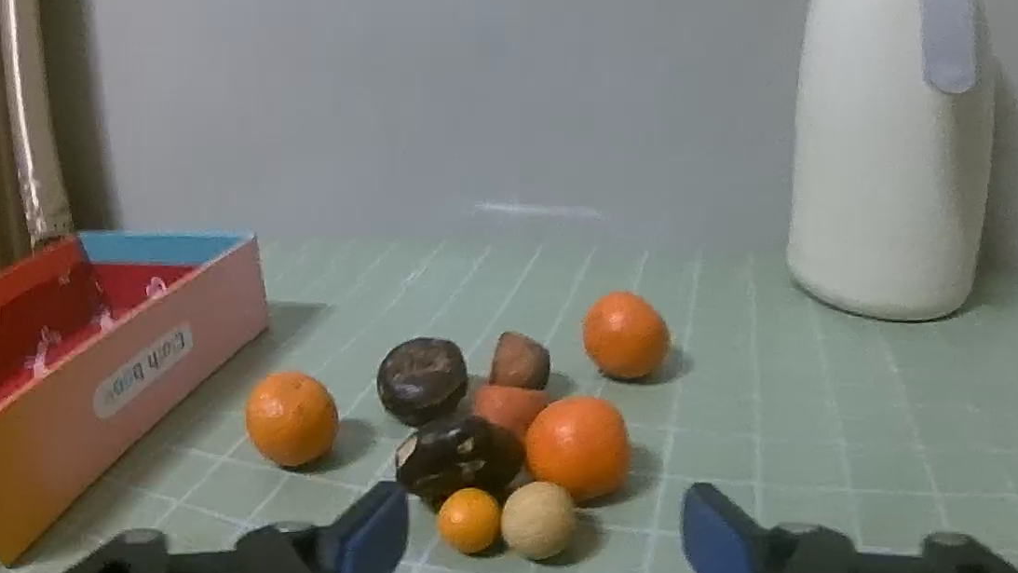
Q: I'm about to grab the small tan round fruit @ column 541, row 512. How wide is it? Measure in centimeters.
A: The span of the small tan round fruit @ column 541, row 512 from edge to edge is 2.3 cm.
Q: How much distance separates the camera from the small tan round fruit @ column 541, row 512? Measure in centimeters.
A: Relative to the camera, the small tan round fruit @ column 541, row 512 sits at a depth of 21.3 cm.
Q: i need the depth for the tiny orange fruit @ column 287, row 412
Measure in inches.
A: Seen from the camera, the tiny orange fruit @ column 287, row 412 lies at a depth of 10.1 in.
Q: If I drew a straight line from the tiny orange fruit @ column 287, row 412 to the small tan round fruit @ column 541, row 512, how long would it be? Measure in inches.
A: The tiny orange fruit @ column 287, row 412 and the small tan round fruit @ column 541, row 512 are 4.4 in apart.
